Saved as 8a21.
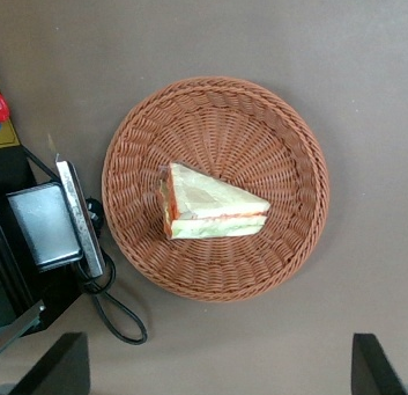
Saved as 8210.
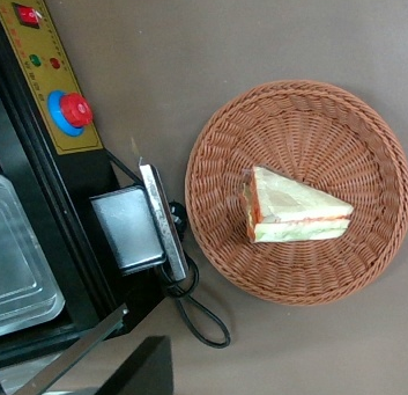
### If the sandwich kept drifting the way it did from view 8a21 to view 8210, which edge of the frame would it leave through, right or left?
Right.

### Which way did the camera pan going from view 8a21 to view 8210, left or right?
Left.

